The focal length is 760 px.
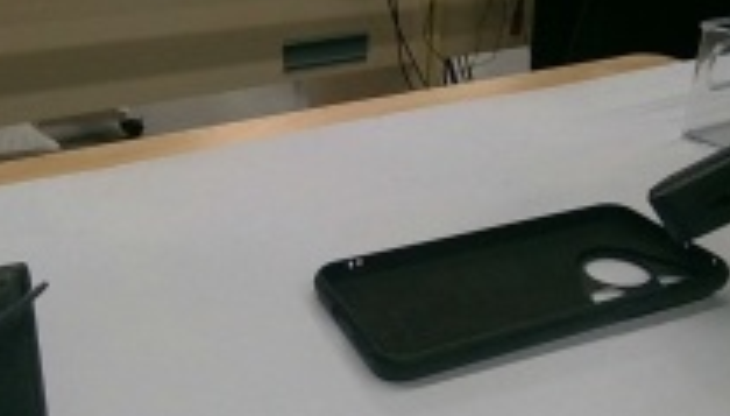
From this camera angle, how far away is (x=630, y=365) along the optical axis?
28.4 centimetres

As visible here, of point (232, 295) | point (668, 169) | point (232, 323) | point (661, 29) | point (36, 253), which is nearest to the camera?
point (232, 323)

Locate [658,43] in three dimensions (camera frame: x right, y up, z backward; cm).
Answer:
(53.2, 29.8, -142.9)

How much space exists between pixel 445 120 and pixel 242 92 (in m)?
1.160

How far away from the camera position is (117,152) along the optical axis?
0.529 m

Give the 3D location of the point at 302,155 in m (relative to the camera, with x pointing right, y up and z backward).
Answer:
(-0.040, 0.032, -0.473)

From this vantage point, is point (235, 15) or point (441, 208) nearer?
point (441, 208)

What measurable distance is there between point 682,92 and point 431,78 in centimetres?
128.4

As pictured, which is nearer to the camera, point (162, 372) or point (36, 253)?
point (162, 372)

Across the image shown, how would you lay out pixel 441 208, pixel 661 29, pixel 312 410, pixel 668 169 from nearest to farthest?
pixel 312 410 < pixel 441 208 < pixel 668 169 < pixel 661 29

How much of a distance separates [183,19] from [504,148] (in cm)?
116.0

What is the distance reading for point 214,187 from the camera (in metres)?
0.426

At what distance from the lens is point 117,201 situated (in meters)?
0.407

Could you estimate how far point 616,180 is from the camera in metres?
0.445

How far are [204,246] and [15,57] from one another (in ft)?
3.907

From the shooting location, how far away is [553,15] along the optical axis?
1622 millimetres

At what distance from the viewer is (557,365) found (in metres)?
0.283

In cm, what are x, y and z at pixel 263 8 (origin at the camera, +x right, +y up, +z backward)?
(-21.3, 41.2, -158.3)

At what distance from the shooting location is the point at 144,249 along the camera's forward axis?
0.359 meters

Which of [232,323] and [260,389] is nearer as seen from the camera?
[260,389]

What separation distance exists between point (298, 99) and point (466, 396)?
4.906 feet

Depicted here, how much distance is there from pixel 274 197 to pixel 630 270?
7.29 inches

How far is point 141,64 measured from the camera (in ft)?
4.908
